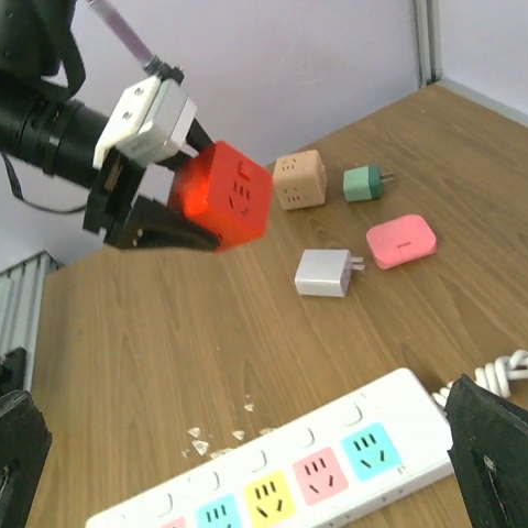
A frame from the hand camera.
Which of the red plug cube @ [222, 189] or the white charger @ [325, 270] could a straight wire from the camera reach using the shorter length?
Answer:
the red plug cube
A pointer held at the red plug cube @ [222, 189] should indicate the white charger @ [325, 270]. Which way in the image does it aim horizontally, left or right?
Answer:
right
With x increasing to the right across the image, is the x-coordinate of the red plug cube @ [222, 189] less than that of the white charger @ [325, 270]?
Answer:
yes
